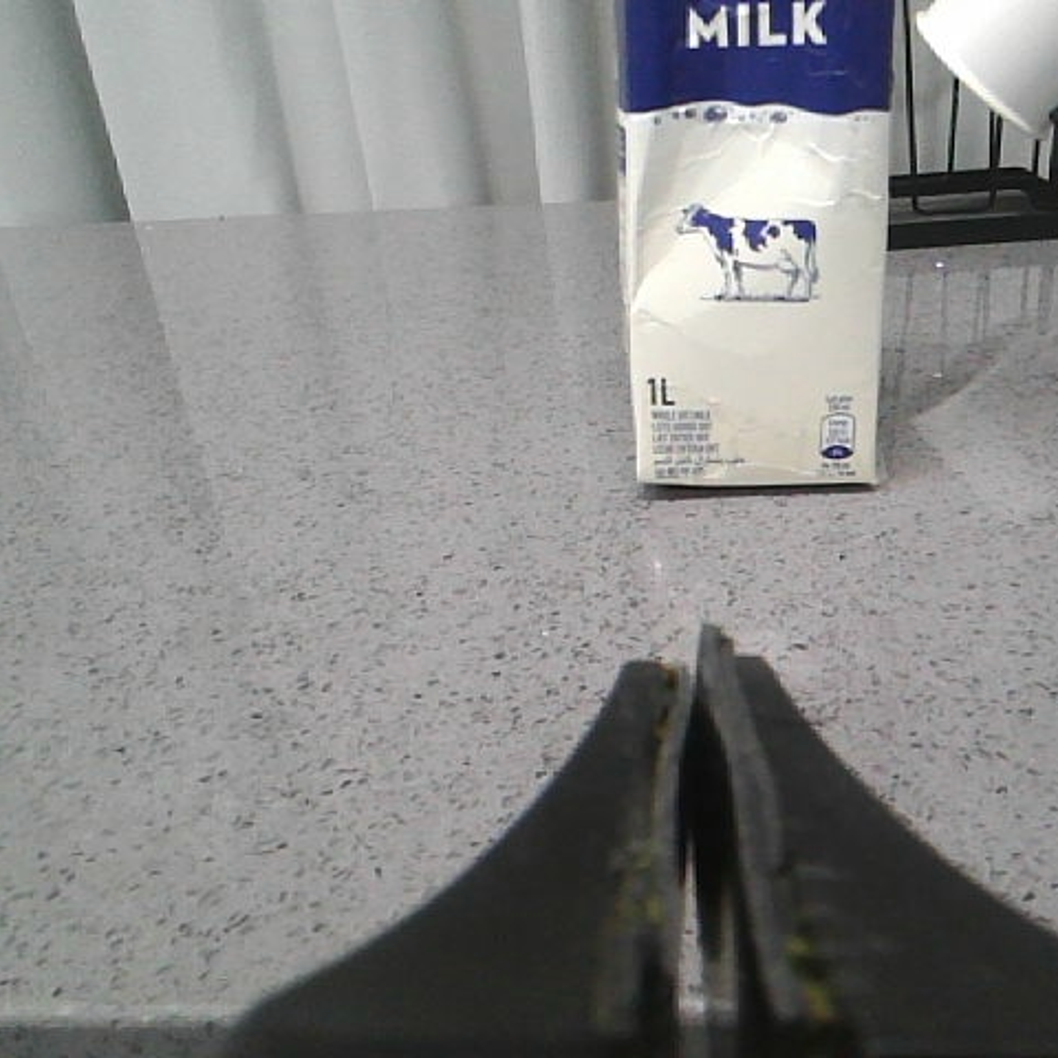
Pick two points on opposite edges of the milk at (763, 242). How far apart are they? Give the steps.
True size ≈ 7.3 cm
Edges: (620, 242), (884, 242)
Size in the image = 884 − 620 = 264 px
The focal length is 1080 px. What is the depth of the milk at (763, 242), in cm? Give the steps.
Depth = focal length × true size / size in the image = 1080 × 7.3 / 264 = 29.9 cm
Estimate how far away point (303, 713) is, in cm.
24.8
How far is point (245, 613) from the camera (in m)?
0.288
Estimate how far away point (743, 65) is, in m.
0.278
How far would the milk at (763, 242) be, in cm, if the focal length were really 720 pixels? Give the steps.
Depth = focal length × true size / size in the image = 720 × 7.3 / 264 = 19.9 cm
